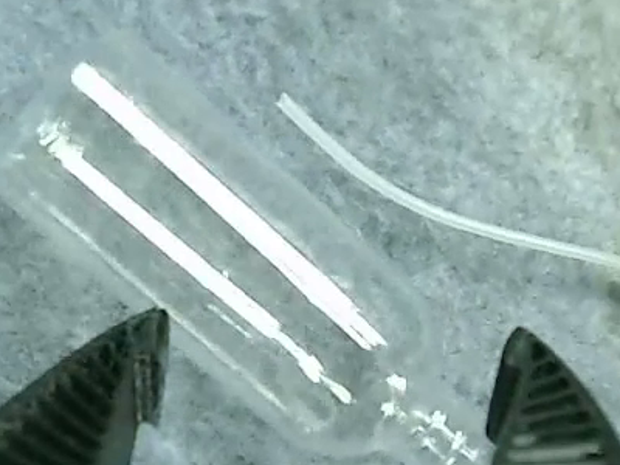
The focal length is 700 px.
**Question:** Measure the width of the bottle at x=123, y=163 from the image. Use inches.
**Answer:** 1.9in

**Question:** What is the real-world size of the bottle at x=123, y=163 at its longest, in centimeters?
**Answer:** 13.4cm

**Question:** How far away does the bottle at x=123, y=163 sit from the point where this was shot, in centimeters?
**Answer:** 16.3cm

